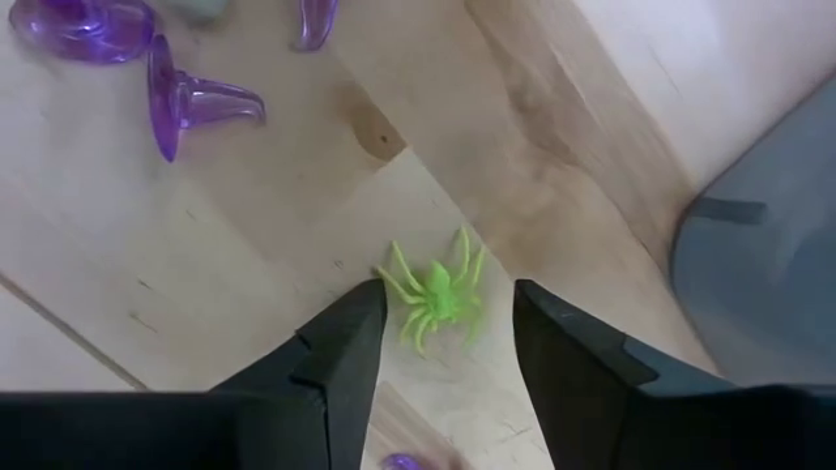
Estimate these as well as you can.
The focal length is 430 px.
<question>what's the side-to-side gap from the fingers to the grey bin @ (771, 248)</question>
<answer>right 7.3 centimetres</answer>
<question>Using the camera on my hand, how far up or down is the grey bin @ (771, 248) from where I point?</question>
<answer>up 1.8 centimetres</answer>
